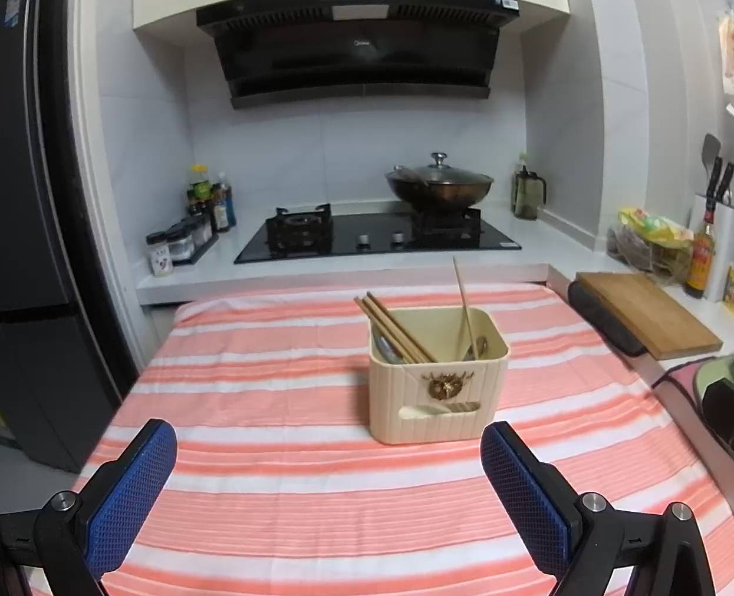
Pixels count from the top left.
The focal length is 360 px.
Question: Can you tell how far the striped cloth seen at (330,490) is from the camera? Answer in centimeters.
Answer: Depth: 36.1 centimeters.

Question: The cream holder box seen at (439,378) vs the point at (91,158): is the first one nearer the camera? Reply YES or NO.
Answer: YES

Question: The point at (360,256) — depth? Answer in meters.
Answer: The depth is 0.875 meters.

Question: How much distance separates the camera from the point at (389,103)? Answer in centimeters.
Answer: Around 116.5 centimeters.

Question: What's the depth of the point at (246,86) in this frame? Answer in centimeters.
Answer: The point at (246,86) sits about 100.4 centimeters away.

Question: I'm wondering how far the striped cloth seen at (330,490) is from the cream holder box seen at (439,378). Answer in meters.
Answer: Best guess: 0.172 meters.

